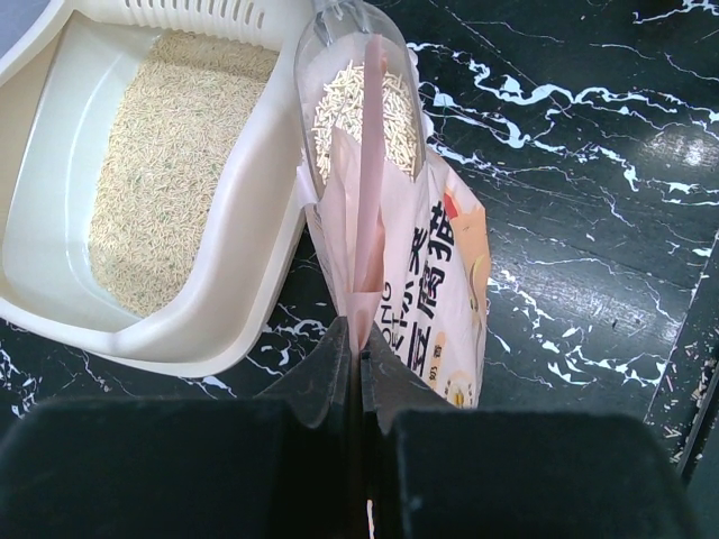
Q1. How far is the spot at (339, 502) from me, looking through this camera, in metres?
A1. 0.066 metres

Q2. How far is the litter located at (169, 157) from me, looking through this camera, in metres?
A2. 0.434 metres

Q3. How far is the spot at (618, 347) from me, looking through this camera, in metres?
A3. 0.362 metres

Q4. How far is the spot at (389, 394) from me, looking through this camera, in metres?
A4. 0.083 metres

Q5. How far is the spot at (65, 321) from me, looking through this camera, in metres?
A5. 0.312 metres

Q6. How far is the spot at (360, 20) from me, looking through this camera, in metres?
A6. 0.208 metres

